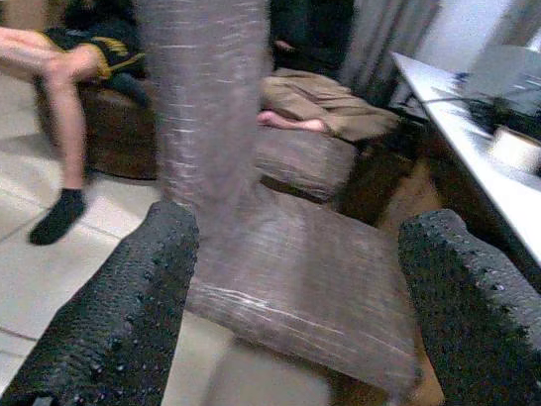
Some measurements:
Measure the brown woven chair at (291,265) to the spot at pixel (272,348), straight line. Give it in m. Reply in plain English.
=> My estimate is 0.137 metres.
Distance of the brown woven chair at (291,265) from the lens, in m? Reply in plain English.
=> Roughly 0.672 metres.
Estimate how far from the lens the spot at pixel (417,266) is. Give it in m. Reply in plain English.
=> I'd say 0.096 metres.
Need depth of the spot at pixel (307,255) from the camera. Give it in m. Reply in plain English.
=> Roughly 0.702 metres.
Which of these is closer to the viewer: the spot at pixel (332,160) or the spot at pixel (272,348)? Reply in plain English.
=> The closer one is the spot at pixel (272,348).
